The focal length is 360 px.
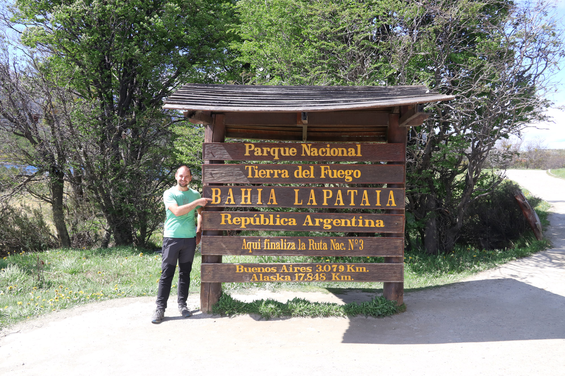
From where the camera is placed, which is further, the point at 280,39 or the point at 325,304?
the point at 280,39

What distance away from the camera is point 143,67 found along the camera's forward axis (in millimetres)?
12359

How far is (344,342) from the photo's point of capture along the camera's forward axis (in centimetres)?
422

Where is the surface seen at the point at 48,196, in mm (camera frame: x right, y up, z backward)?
(-7568, -265, -11742)

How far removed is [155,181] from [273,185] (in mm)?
7931

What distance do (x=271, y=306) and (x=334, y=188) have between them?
6.05ft

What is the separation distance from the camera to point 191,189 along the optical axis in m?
5.02

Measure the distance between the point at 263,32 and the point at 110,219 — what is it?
317 inches

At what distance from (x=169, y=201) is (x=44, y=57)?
10490 mm

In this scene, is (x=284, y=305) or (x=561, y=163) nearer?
(x=284, y=305)

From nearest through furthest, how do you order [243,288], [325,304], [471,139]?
[325,304] → [243,288] → [471,139]

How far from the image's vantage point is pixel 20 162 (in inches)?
426

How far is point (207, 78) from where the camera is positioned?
14.0 meters

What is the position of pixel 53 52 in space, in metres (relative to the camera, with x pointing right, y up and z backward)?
(-7.68, 4.54, -12.20)

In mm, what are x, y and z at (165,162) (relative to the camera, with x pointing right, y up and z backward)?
(-3995, 885, -12359)

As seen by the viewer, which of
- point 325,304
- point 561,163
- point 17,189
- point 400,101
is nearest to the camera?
point 400,101

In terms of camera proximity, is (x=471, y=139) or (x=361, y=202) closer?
(x=361, y=202)

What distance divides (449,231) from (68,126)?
1156 cm

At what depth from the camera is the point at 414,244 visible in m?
11.3

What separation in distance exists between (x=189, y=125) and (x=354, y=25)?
5.80m

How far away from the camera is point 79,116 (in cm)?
1107

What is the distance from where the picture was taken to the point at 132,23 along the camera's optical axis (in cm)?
1258

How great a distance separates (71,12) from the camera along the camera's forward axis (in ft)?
36.8
